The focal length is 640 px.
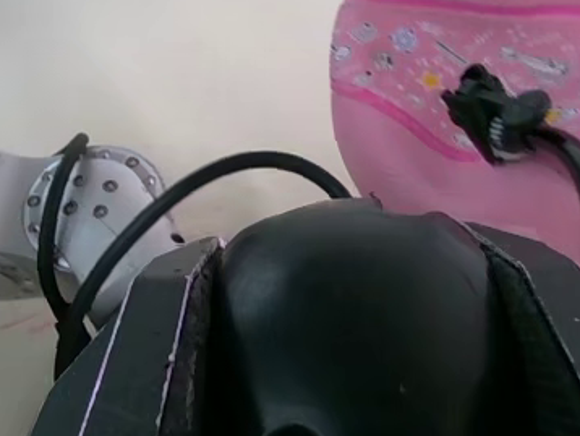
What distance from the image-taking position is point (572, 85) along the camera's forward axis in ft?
0.673

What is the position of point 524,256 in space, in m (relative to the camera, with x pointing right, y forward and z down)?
(0.029, 0.078, 0.005)

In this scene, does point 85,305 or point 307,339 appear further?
point 85,305

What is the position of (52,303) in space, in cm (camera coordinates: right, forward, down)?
(-9.2, 24.5, 3.3)

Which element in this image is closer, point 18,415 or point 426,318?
point 426,318

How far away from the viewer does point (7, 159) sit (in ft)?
0.860

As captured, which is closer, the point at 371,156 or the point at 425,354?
the point at 425,354

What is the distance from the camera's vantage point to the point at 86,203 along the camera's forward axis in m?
0.251

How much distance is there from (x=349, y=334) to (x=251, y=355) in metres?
0.011

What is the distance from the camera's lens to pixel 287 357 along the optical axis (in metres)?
0.070

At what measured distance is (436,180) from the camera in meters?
0.239

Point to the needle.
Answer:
[491, 114]

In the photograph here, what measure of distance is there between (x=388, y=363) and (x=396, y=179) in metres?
0.188

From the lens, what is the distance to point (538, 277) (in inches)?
2.88

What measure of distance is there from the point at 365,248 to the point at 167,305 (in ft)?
0.080

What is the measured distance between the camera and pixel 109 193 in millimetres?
254

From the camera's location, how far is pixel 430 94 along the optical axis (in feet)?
0.796
